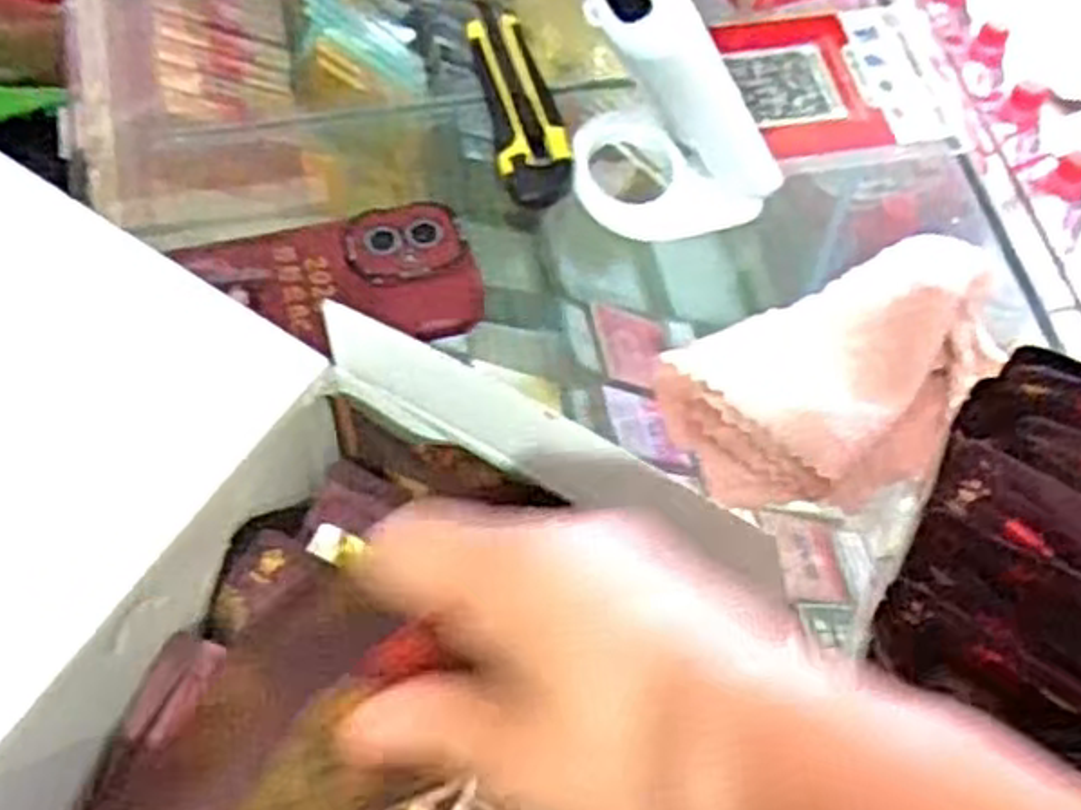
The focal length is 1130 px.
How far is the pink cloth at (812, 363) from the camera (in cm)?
55.7
